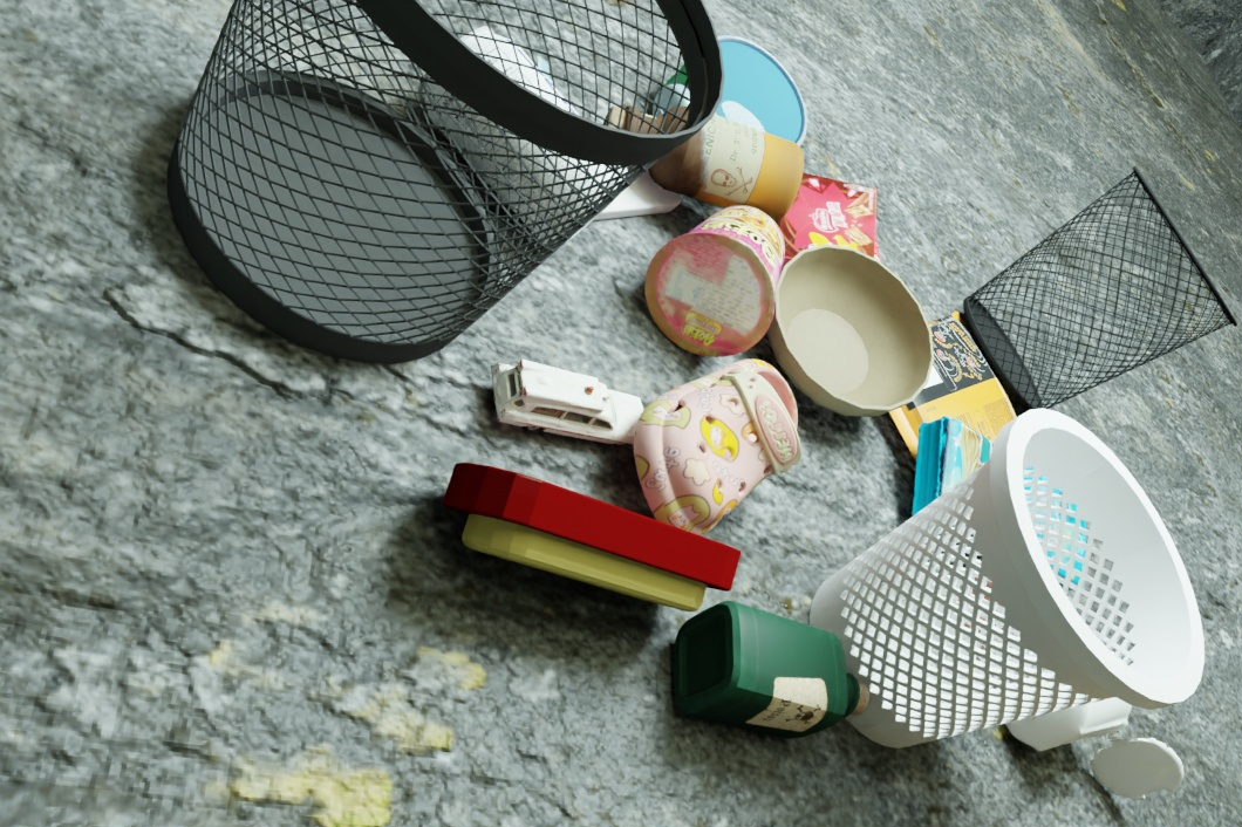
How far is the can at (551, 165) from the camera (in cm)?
73.3
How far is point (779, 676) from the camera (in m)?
0.633
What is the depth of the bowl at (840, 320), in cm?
89.4
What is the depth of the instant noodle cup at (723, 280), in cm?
81.8
